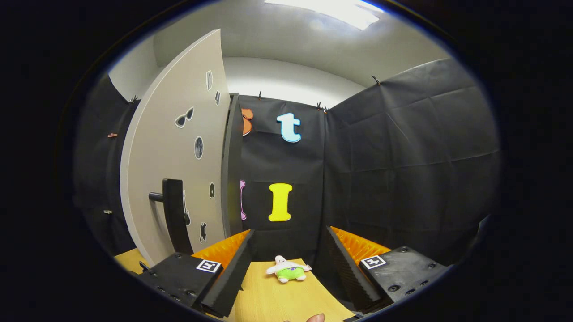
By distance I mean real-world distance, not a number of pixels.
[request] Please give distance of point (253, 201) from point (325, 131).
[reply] 87.6 cm
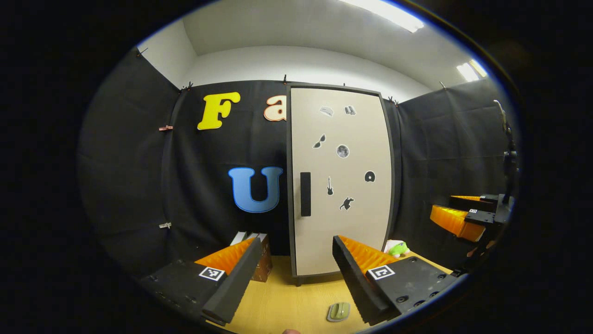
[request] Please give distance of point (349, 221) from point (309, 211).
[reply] 16.0 cm
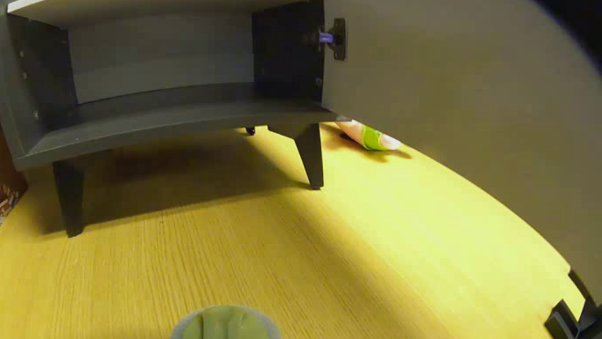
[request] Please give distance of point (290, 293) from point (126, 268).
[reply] 16.0 cm
